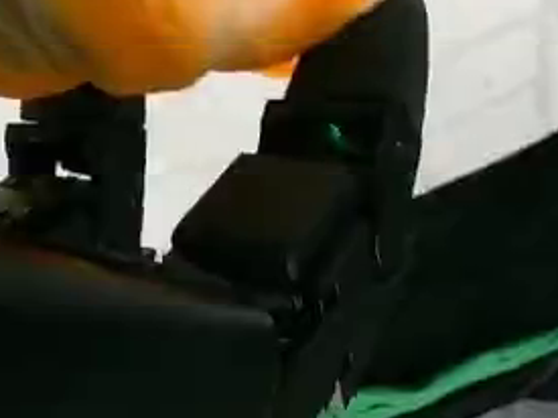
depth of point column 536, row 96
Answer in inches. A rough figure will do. I'd estimate 17 in.
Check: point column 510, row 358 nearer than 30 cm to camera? no
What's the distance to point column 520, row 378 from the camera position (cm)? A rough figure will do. Close to 99 cm.
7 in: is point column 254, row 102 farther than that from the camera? yes
